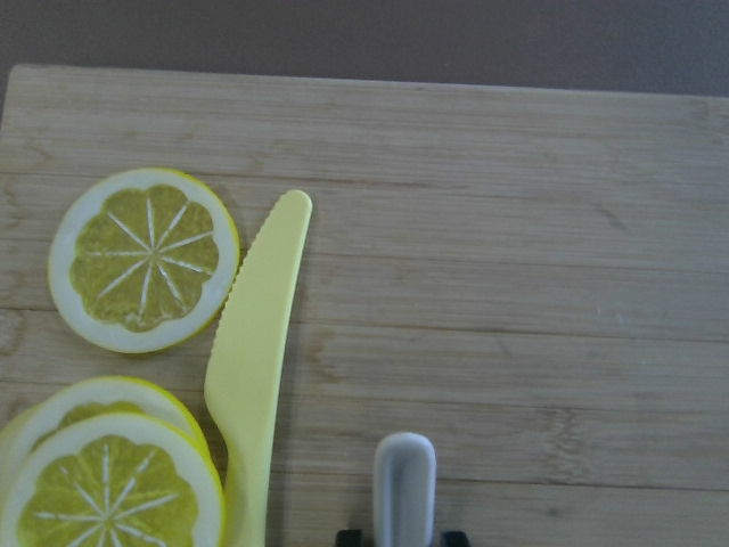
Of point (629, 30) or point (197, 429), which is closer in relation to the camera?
point (197, 429)

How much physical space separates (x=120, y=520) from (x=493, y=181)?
0.152m

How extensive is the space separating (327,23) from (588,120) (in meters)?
0.100

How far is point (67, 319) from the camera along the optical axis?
165mm

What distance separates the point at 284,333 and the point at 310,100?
8.0 centimetres

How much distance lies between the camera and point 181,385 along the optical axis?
16.7cm

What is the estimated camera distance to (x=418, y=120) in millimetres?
182

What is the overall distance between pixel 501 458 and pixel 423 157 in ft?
0.331

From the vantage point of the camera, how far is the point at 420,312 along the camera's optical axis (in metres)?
0.172

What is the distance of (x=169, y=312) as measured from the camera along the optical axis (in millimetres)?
166

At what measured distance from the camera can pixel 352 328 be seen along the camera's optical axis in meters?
0.171

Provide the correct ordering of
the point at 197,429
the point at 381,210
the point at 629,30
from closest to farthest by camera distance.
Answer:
the point at 197,429 → the point at 381,210 → the point at 629,30

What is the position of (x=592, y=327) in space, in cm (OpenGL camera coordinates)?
(7.4, -1.7, -17.2)

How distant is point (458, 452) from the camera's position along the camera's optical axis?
0.165 meters

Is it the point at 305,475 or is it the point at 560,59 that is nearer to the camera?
the point at 305,475

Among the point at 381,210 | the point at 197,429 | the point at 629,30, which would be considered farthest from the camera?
the point at 629,30

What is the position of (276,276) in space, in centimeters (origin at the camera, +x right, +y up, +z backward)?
(-2.8, 0.0, -16.9)

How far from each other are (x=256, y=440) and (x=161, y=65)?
0.137 meters

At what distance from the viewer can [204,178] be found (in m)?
0.177

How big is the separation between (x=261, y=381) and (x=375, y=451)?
1.64 inches

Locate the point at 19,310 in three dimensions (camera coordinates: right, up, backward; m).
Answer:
(-0.111, -0.011, -0.169)

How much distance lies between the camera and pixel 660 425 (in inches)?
6.60
